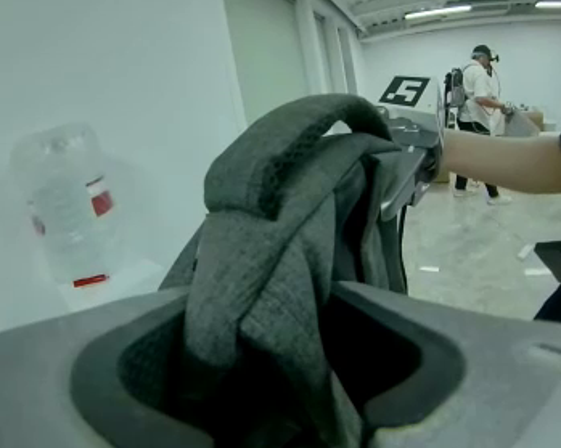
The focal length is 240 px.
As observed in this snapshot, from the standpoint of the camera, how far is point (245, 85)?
1621 mm

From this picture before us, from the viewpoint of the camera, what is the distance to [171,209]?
1.09m

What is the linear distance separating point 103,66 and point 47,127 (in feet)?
1.10

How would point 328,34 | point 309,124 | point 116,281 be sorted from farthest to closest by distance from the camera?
point 328,34 > point 116,281 > point 309,124

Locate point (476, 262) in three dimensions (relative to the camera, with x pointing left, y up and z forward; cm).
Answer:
(-145.3, -35.0, 157.9)

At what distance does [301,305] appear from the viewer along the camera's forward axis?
9.4 centimetres

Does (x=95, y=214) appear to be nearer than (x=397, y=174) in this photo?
No

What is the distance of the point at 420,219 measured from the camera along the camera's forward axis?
7.660 feet

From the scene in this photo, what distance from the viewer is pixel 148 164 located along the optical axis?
95.4 cm

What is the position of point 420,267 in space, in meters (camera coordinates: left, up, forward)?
(-1.050, -0.360, 1.739)

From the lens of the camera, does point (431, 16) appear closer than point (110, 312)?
No

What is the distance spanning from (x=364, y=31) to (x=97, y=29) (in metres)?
4.87

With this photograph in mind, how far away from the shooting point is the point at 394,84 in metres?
0.25

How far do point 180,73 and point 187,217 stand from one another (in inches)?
29.23

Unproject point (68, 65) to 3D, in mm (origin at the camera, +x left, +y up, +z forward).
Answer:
(782, 538, 574)

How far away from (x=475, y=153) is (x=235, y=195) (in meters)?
0.33

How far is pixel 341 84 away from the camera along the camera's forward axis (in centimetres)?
324.1

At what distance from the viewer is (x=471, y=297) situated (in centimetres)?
134.5

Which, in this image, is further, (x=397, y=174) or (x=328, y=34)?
(x=328, y=34)

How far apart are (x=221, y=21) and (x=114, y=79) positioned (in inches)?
33.66

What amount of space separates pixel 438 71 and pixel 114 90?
528.1 cm

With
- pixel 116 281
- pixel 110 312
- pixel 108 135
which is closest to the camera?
pixel 110 312

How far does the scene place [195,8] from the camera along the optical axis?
0.97 meters
